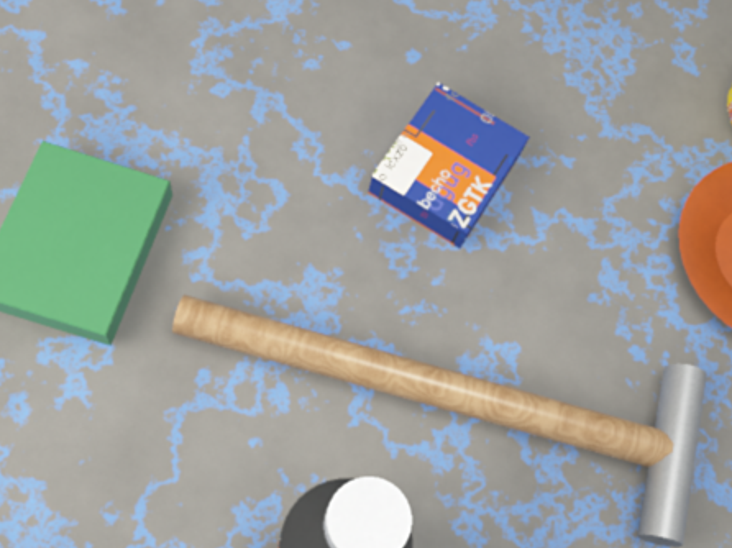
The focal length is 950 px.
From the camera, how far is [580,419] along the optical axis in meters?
0.573

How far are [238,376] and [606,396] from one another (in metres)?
0.234

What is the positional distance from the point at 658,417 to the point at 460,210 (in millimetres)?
181

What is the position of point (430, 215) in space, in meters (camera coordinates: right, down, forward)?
(0.042, -0.037, 0.618)

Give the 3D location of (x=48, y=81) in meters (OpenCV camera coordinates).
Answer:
(-0.210, -0.127, 0.646)

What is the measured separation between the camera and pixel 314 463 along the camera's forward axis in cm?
57.2

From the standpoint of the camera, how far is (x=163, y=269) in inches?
23.88

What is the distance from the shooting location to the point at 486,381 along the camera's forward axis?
0.581 meters

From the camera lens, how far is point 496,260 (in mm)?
634

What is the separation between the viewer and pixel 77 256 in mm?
581

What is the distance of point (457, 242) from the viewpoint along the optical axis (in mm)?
627

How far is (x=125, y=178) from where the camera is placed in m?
0.603

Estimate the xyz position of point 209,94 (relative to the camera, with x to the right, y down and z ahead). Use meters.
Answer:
(-0.106, -0.121, 0.656)

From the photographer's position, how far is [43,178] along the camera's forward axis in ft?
1.958
